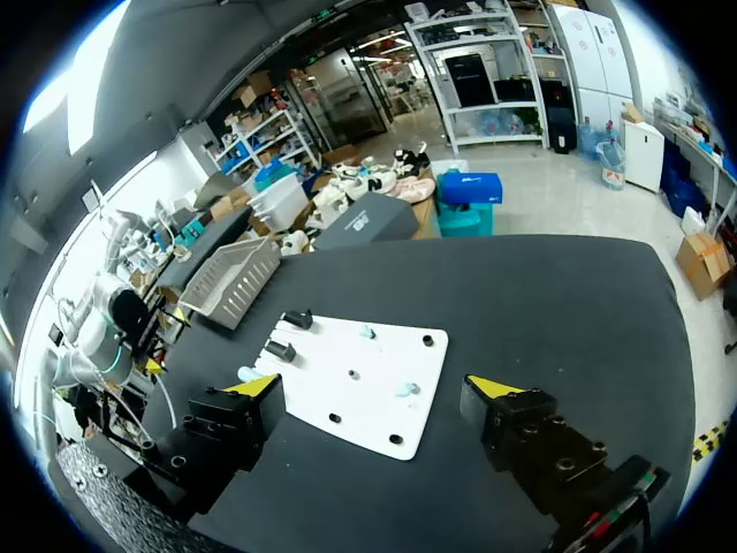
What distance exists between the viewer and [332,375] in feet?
1.001

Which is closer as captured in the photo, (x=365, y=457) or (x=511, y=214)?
(x=365, y=457)

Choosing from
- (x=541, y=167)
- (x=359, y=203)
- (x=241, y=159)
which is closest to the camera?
(x=359, y=203)

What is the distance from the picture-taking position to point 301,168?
3.221 meters

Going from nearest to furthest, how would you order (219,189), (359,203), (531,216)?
(359,203) < (531,216) < (219,189)

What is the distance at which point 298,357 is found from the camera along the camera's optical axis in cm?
34.7

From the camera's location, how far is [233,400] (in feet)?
0.222

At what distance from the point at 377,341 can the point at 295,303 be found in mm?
213

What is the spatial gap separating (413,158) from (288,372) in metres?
1.230

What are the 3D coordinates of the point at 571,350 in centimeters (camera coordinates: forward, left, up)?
(20.0, -22.3, -6.9)

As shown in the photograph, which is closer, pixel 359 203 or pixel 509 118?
pixel 359 203

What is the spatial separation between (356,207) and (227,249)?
1.589 feet

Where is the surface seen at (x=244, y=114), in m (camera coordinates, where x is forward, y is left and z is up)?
(2.743, 2.073, 2.809)

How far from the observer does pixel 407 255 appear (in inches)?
16.41

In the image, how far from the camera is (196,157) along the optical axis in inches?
132.99

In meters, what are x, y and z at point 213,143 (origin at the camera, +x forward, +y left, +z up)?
(3.572, 3.341, 3.047)

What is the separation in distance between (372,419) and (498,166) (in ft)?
8.436

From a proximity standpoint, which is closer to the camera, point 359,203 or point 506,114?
point 359,203

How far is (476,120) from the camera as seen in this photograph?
2210mm

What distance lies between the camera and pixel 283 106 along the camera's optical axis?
2498mm

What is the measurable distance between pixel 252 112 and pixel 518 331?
4.239 meters

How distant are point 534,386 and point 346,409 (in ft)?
0.709

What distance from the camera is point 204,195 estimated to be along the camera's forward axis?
3.214 meters
